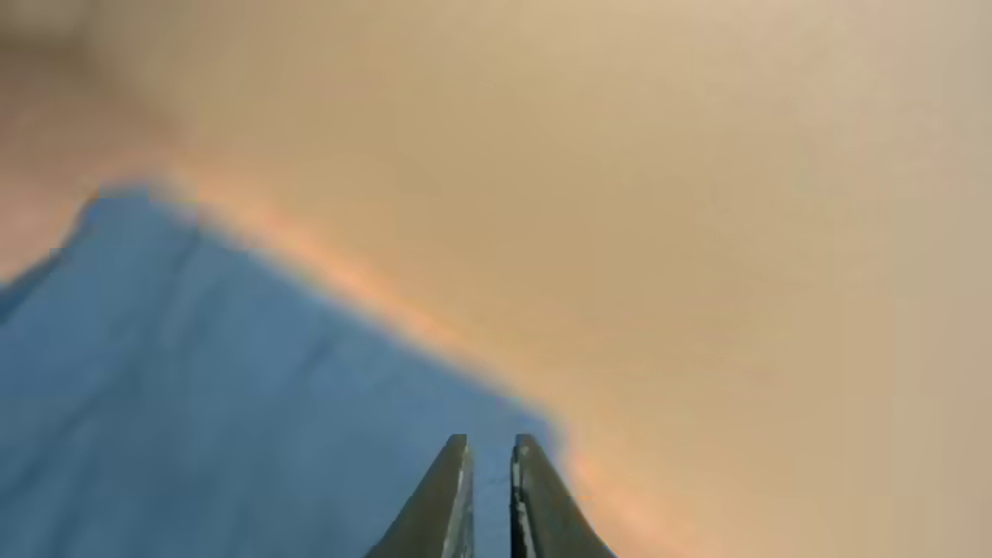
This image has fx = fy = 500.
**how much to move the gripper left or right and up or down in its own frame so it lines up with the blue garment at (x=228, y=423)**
8.9 centimetres left; 4.5 centimetres down

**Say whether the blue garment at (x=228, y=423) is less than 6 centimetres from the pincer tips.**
no

